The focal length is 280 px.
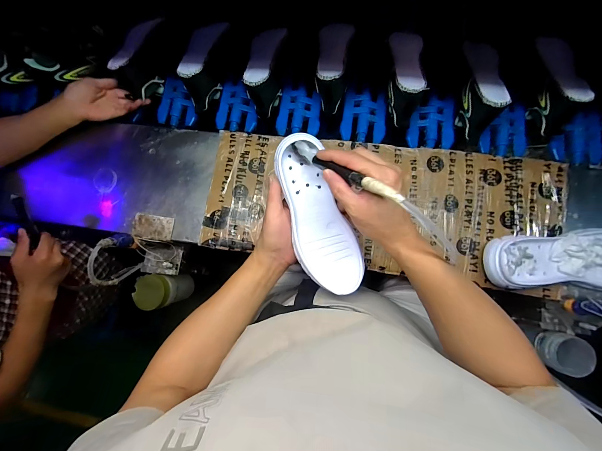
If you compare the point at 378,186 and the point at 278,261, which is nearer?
the point at 378,186

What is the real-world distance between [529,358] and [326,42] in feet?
2.037

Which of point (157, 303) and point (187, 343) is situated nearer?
point (187, 343)

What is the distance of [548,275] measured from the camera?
1.541 feet

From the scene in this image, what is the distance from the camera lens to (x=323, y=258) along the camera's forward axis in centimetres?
40.1

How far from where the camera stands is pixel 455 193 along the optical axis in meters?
0.523

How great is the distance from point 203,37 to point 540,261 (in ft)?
2.551

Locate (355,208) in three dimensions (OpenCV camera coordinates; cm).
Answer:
(6.2, -2.0, 32.0)

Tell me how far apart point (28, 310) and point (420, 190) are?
754 millimetres

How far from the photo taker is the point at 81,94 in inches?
22.00

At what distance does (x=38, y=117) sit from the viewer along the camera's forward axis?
558 mm

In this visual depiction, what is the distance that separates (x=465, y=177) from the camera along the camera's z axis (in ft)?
1.724

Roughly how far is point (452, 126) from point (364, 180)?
0.401 m

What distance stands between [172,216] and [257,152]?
0.220 m

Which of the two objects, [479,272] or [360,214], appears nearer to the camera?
[360,214]

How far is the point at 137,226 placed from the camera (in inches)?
22.56

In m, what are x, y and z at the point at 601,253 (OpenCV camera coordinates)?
(0.501, 0.047, 0.466)

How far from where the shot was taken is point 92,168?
1.987 ft

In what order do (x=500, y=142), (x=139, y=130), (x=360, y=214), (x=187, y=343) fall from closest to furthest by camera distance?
(x=360, y=214) < (x=187, y=343) < (x=500, y=142) < (x=139, y=130)

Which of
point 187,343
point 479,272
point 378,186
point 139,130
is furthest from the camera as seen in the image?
point 139,130

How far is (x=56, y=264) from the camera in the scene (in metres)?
0.544

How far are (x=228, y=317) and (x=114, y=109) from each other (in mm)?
525

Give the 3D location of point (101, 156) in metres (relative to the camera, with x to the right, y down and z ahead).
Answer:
(-0.438, -0.151, 0.612)
